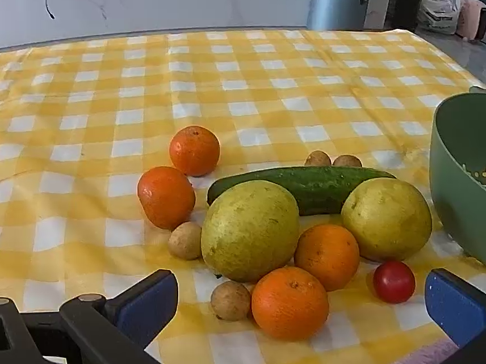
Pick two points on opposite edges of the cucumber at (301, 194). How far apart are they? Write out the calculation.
Actual span ≈ 3.7 cm
Edges: (301, 166), (301, 214)
Span in the image = 214 - 166 = 48 px
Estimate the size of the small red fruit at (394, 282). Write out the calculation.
Actual span ≈ 2.8 cm
Edges: (373, 282), (414, 282)
Span in the image = 414 - 373 = 41 px
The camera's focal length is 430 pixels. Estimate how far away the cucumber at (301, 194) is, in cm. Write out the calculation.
Depth = focal length * actual span / span in the image = 430 * 3.7 / 48 = 33.1 cm
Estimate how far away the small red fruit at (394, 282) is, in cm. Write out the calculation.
Depth = focal length * actual span / span in the image = 430 * 2.8 / 41 = 29.4 cm
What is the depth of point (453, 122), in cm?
37.0
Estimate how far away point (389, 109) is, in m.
0.495
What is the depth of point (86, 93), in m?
0.446
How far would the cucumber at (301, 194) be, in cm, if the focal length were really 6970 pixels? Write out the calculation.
Depth = focal length * actual span / span in the image = 6970 * 3.7 / 48 = 537.3 cm
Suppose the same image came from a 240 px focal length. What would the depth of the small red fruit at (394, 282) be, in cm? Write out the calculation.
Depth = focal length * actual span / span in the image = 240 * 2.8 / 41 = 16.4 cm
